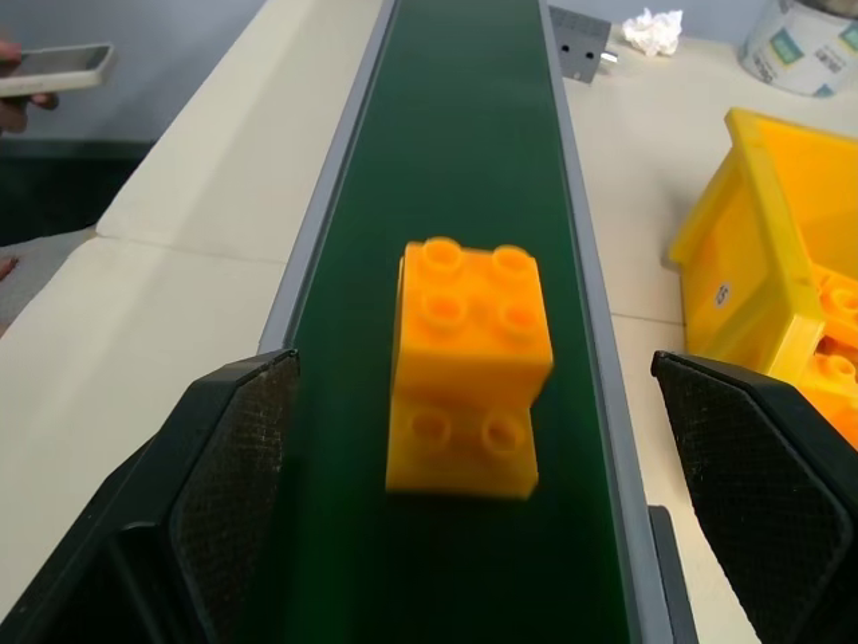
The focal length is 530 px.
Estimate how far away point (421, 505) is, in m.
0.11
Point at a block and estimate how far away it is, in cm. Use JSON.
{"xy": [469, 362], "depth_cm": 9.8}
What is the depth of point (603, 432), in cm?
12.4
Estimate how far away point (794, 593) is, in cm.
6.3
